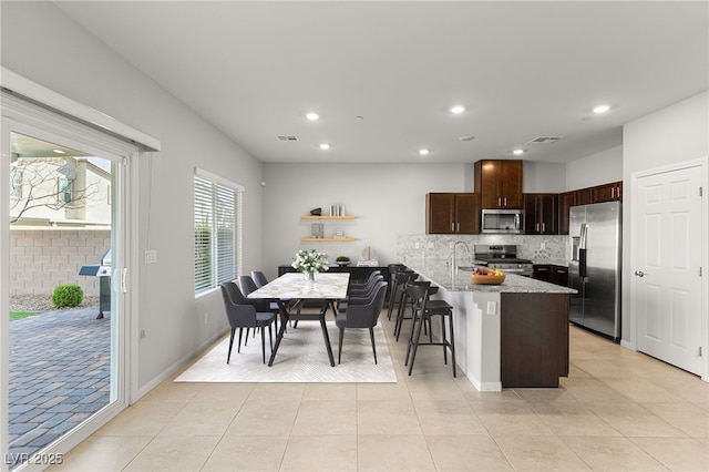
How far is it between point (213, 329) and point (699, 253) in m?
5.39

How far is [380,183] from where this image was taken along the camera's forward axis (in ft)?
22.7

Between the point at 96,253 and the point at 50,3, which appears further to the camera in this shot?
the point at 96,253

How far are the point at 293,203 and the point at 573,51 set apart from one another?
5.15 metres

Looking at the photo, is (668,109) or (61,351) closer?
(61,351)

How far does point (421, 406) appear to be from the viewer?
2889 millimetres

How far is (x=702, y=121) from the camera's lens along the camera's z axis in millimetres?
3469

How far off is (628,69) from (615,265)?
261cm

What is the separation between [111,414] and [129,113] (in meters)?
2.31

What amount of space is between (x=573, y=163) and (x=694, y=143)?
125 inches

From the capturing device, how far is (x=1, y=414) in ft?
5.98

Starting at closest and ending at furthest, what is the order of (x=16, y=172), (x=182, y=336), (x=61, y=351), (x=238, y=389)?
1. (x=16, y=172)
2. (x=61, y=351)
3. (x=238, y=389)
4. (x=182, y=336)

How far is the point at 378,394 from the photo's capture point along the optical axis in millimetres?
3090

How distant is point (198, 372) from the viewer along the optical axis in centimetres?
356

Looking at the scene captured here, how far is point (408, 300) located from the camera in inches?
211

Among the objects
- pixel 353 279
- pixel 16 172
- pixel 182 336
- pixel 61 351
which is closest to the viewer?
pixel 16 172

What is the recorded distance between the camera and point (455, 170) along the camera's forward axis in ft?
22.6

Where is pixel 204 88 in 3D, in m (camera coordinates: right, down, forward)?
(-1.40, -1.38, 3.37)

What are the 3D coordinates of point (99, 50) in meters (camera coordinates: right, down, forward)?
(-1.80, -1.31, 2.55)

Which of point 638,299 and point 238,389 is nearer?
point 238,389

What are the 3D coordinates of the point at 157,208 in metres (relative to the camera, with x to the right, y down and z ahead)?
(-1.81, -0.25, 3.33)

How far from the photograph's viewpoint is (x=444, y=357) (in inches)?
153

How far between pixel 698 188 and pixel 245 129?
16.4 feet
